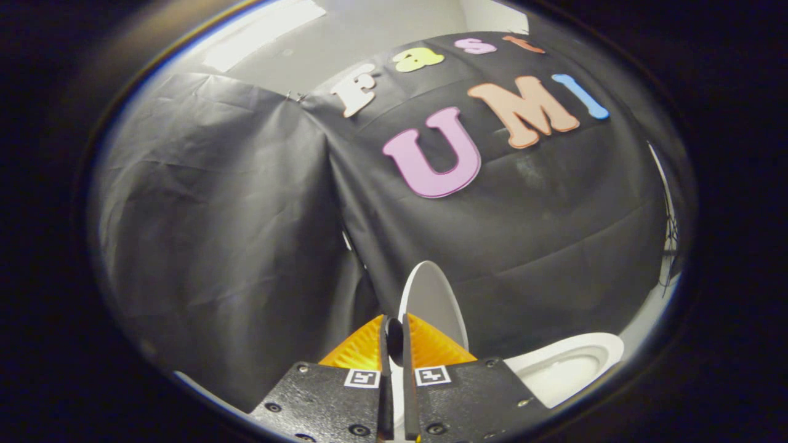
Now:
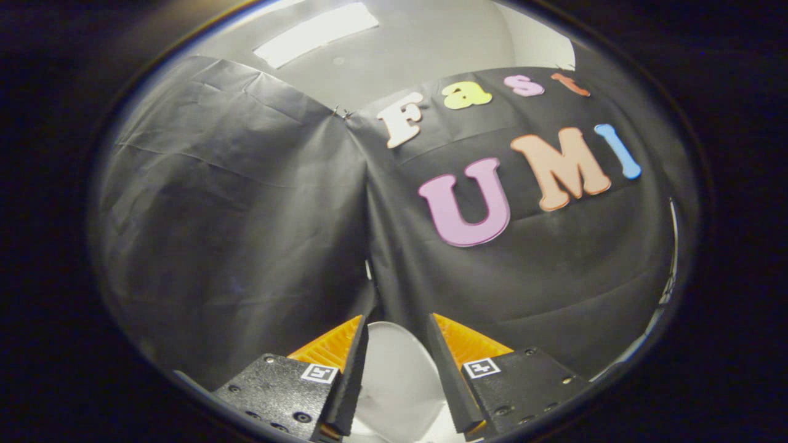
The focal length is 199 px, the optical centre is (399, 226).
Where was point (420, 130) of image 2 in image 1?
[375, 95]
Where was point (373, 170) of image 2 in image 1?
[334, 142]
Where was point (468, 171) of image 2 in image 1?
[429, 122]
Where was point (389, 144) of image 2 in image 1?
[345, 113]
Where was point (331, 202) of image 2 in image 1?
[293, 176]
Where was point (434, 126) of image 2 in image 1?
[389, 89]
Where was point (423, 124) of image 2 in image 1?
[378, 89]
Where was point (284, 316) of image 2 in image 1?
[264, 302]
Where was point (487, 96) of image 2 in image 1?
[439, 57]
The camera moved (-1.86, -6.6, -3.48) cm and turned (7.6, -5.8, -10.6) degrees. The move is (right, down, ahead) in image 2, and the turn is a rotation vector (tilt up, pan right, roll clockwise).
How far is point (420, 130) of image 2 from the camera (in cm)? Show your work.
Match in image 1: (375, 95)
Lens distortion: too large to triangulate
Depth by eye ≈ 77.2 cm
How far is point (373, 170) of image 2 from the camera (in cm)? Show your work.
Match in image 1: (334, 142)
Lens distortion: too large to triangulate
Depth by eye ≈ 85.0 cm
